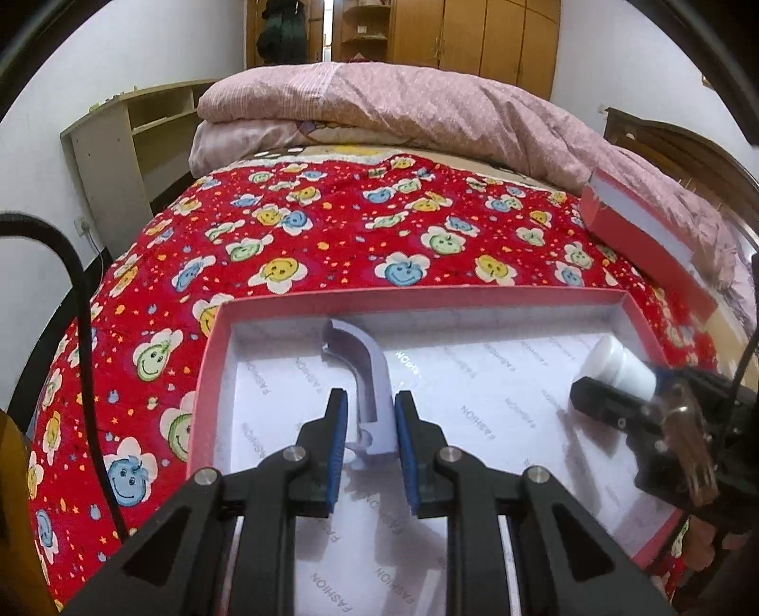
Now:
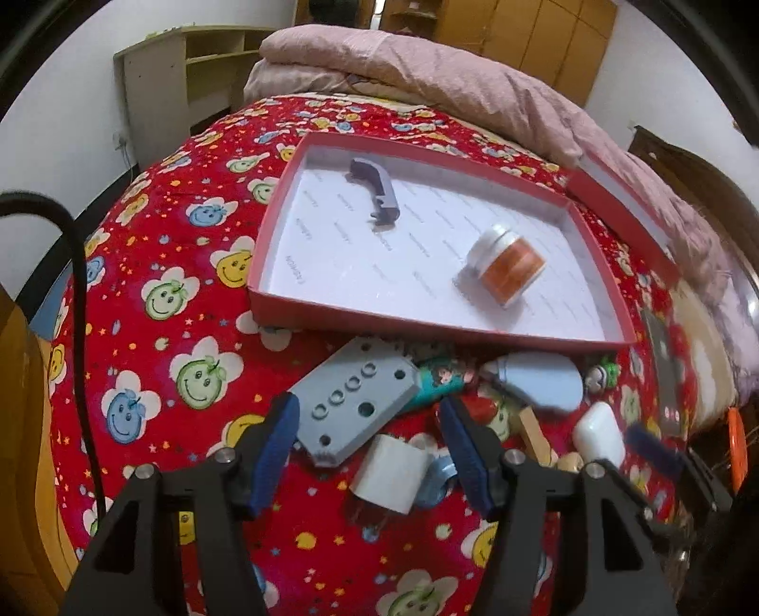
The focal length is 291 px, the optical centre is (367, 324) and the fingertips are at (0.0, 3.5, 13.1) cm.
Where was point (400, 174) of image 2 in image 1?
[396, 334]
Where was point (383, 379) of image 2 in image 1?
out of view
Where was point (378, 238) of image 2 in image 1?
[371, 507]
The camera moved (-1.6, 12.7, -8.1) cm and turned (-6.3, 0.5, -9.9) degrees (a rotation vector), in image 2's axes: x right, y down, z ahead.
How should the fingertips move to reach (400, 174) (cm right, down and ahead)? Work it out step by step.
Same point in image 1: (396, 334)
Lens distortion: too large to triangulate
Depth ≈ 23.5 cm
Right of the camera ≈ 3.0 cm
Down from the camera ≈ -13.4 cm
From the fingertips = (right, down, depth) − fingertips = (3.0, -13.4, 23.5) − (0.0, 3.5, 13.1) = (3.0, -16.9, 10.4) cm
Between the fingers? no
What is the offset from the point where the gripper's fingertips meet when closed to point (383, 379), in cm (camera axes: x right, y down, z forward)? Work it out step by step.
Same point in image 1: out of view, so can't triangulate
Depth ≈ 13.2 cm
Right of the camera = (x − centre x) × depth ÷ focal length = (383 − 367) × 13.2 ÷ 291 = 0.7 cm
Down from the camera = (y − centre y) × depth ÷ focal length = (379 − 324) × 13.2 ÷ 291 = 2.5 cm
From the fingertips = (right, down, depth) − fingertips = (0.7, 2.5, 13.2) − (0.0, 3.5, 13.1) = (0.7, -1.0, 0.1) cm
Between the fingers? yes
